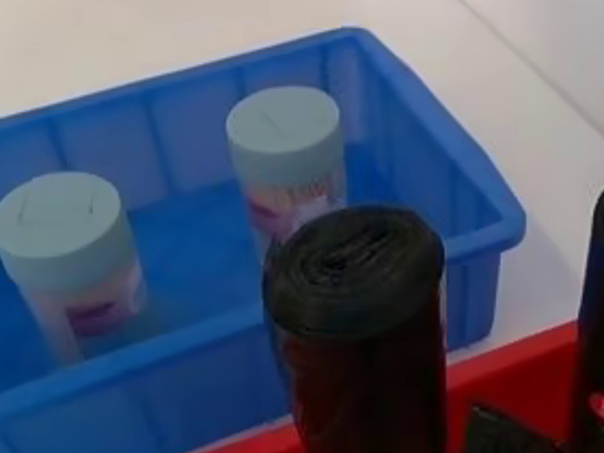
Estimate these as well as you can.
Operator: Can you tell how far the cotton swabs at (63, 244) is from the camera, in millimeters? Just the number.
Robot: 330
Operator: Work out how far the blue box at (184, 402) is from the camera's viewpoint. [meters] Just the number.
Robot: 0.325
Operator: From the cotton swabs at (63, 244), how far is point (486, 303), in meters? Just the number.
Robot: 0.172
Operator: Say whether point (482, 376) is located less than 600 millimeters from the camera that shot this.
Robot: yes
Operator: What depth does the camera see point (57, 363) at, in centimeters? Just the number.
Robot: 37.8
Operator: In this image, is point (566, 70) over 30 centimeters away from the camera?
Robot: yes
